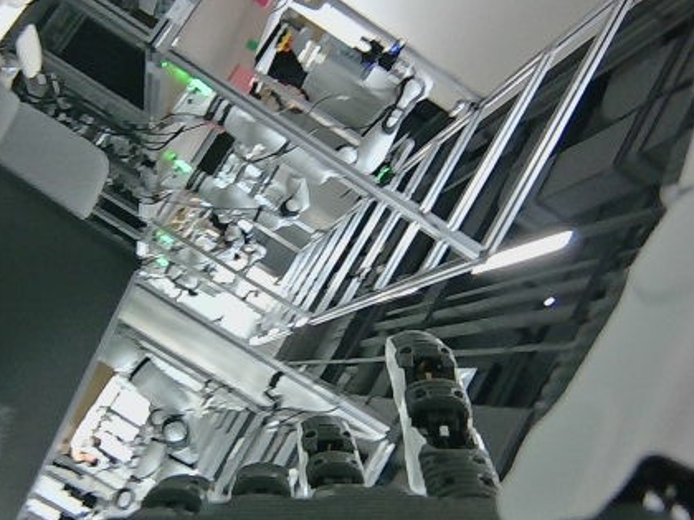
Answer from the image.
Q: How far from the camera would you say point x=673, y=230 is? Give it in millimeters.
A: 110 millimeters
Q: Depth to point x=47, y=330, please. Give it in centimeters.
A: 53.5 centimeters
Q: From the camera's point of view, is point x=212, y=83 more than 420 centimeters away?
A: no
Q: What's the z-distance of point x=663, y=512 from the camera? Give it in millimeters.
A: 96 millimeters
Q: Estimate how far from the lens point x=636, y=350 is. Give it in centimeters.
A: 10.3 centimeters
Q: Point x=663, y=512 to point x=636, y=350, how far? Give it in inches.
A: 0.8 inches
